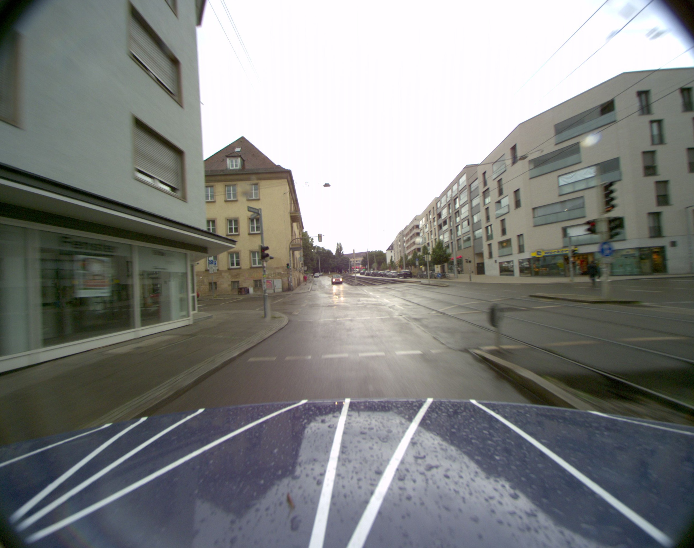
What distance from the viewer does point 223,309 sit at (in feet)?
48.3

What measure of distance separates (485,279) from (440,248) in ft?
49.4

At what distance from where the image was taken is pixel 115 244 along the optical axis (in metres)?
5.59

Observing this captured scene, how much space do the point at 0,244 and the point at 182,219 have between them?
166 inches

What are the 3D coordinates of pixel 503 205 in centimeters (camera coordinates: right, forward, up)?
(2168, 3402, 997)

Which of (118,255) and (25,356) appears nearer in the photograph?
(25,356)

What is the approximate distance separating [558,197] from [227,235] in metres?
36.8

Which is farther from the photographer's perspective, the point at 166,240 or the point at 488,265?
the point at 488,265

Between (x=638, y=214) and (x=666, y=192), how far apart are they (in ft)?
11.0

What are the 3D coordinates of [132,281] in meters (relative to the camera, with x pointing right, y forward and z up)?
(-5.27, 5.93, -0.12)

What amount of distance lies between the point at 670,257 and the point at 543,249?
29.9 feet

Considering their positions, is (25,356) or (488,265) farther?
(488,265)

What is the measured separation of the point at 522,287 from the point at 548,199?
65.7 ft

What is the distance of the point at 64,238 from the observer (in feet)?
15.2

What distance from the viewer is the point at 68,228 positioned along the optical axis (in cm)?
476

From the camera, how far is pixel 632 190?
22.6m

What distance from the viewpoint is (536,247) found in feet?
94.2

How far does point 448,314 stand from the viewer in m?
8.14

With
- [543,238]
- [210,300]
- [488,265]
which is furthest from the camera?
[488,265]

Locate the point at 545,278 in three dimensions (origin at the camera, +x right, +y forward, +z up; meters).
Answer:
(17.71, 21.91, -0.18)

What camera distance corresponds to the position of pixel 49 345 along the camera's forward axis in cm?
528

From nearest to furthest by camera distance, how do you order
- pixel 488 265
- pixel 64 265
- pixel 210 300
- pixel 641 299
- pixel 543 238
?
1. pixel 64 265
2. pixel 641 299
3. pixel 210 300
4. pixel 543 238
5. pixel 488 265

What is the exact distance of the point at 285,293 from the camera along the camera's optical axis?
24533 millimetres
